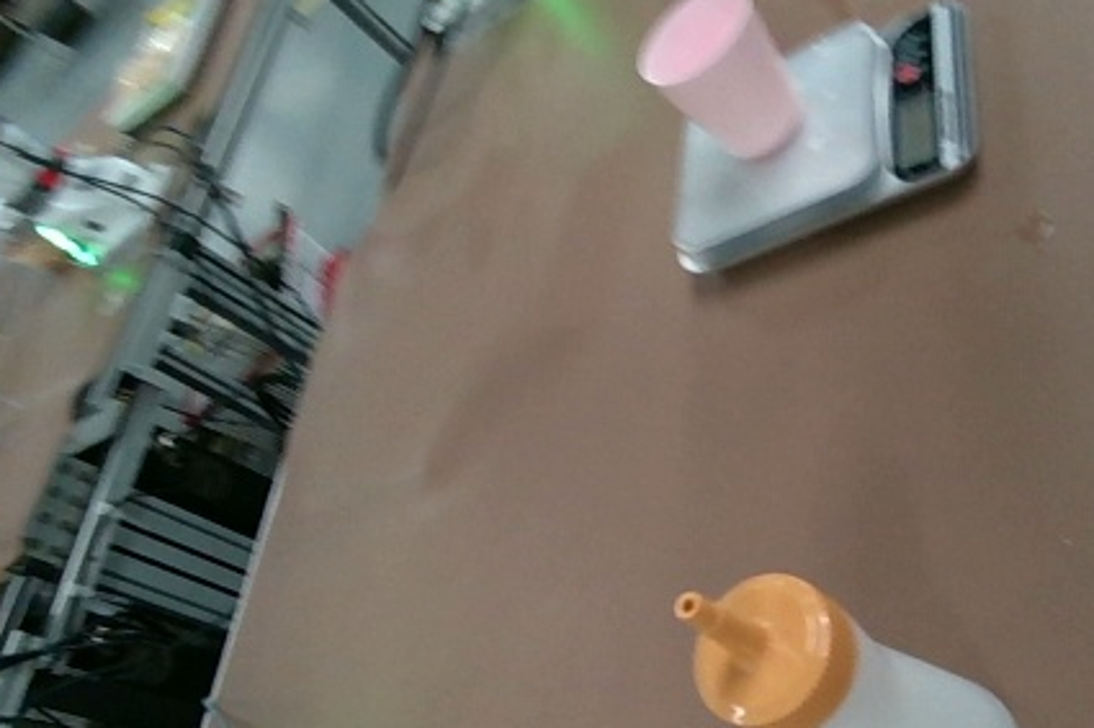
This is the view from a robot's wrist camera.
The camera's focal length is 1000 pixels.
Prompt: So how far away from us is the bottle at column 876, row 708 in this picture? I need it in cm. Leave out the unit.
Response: 32.9

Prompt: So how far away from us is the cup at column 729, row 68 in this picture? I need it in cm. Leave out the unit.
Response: 57.5

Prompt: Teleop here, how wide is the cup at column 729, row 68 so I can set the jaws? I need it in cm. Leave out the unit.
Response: 6.8

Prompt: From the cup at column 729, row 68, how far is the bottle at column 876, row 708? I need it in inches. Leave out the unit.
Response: 15.8

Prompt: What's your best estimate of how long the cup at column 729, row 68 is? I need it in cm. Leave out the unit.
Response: 11.0

